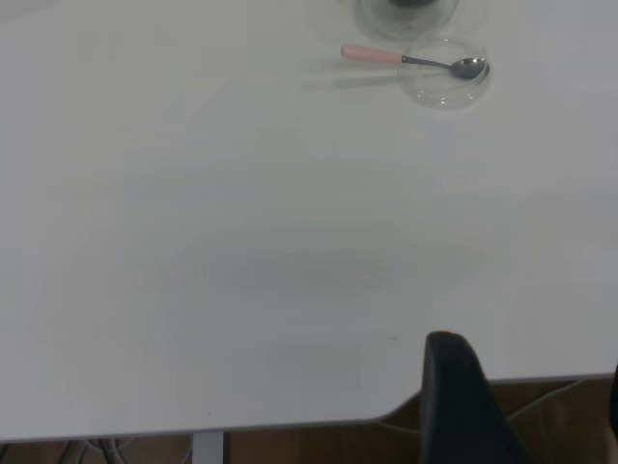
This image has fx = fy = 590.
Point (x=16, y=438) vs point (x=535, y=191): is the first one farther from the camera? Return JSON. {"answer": false}
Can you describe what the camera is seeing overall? The camera looks down at a mostly empty white tabletop. Near the top, a small spoon with a pink handle rests on a clear round dish, next to another clear round container that is partly cut off. Dark gripper parts show at the lower right, and cables and a brown floor are visible below the table's edge.
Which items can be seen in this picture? A spoon, clear round dishes, a table, cables and dark gripper fingers.
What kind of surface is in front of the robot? A plain white tabletop.
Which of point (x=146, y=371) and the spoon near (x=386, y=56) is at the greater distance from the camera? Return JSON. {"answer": "spoon near (x=386, y=56)"}
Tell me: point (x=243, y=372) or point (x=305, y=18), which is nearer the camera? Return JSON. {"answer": "point (x=243, y=372)"}
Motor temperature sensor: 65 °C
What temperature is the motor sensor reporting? The motor temperature sensor reads 65 °C.
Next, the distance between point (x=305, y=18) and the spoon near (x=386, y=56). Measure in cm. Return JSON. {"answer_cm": 10.1}
